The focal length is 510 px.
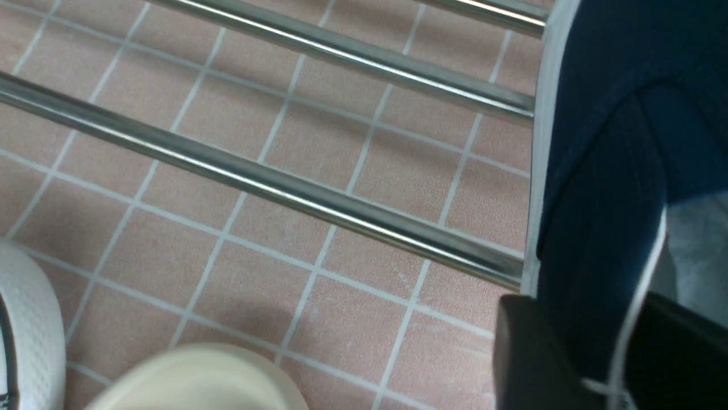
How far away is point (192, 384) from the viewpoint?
0.680ft

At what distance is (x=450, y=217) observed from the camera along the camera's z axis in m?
0.252

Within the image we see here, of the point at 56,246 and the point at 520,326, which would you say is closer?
the point at 520,326

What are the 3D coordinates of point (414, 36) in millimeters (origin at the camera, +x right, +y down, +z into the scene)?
(22, -96, 280)

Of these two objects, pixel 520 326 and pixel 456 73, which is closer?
pixel 520 326

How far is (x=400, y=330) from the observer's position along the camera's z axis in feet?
0.776

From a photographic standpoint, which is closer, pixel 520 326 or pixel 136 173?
pixel 520 326

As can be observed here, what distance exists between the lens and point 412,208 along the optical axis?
25.4cm

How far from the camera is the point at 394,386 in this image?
0.754ft

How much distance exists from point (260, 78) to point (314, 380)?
0.159 meters

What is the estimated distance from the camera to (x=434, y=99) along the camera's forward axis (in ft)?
0.888

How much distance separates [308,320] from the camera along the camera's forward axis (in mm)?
241

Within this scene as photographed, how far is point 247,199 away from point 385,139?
0.077 meters

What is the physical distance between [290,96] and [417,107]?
68mm

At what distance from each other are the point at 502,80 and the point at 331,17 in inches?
3.95

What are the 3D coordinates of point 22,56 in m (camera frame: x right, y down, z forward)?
(-0.199, -0.089, 0.291)

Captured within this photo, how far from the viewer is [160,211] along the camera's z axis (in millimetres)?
260

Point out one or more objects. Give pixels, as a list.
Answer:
- rack tubes (273, 181)
